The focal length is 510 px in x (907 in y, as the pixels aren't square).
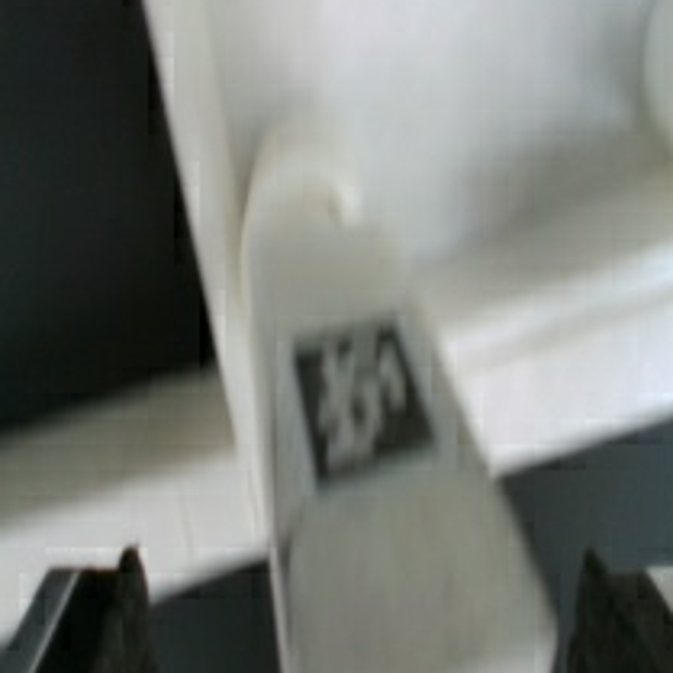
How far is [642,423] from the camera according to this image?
183 mm

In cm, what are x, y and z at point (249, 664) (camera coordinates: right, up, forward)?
(-3.5, -7.4, 20.3)

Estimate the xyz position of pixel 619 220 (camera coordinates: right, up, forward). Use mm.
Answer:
(81, 19, 147)

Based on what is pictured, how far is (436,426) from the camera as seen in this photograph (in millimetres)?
83

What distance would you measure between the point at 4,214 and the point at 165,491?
0.222 ft

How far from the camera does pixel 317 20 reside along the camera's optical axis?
0.460 ft

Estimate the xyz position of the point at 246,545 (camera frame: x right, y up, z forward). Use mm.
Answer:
(-27, -36, 154)

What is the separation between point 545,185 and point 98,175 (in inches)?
5.28

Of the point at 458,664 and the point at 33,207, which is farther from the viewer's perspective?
the point at 33,207

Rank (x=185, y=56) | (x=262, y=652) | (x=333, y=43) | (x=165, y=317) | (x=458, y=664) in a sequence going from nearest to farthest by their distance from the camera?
(x=458, y=664)
(x=185, y=56)
(x=333, y=43)
(x=165, y=317)
(x=262, y=652)

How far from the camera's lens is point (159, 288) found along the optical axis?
0.161 meters

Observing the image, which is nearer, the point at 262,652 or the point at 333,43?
the point at 333,43

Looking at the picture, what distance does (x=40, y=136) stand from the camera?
14.6cm

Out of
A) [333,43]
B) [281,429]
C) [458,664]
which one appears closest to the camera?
[458,664]

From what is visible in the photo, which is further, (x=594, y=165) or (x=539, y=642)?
(x=594, y=165)

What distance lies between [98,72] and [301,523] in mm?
107

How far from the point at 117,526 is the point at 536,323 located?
12.4 centimetres

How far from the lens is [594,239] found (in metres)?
0.145

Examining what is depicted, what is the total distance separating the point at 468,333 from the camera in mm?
139

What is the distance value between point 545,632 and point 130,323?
13.7 cm

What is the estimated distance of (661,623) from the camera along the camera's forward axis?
0.236 ft

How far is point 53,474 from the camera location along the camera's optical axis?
0.522ft

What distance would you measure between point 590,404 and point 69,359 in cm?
16.1
